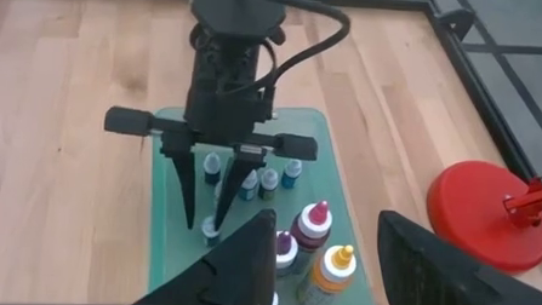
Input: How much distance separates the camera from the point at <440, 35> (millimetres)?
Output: I'd say 685 millimetres.
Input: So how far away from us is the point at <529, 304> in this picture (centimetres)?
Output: It's about 5.9 centimetres away.
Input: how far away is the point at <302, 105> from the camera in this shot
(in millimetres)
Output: Estimated at 544 millimetres.
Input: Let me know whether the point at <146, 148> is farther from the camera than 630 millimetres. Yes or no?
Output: no
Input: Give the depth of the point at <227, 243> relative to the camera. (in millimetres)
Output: 84 millimetres or so.
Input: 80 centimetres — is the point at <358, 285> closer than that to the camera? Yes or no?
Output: yes
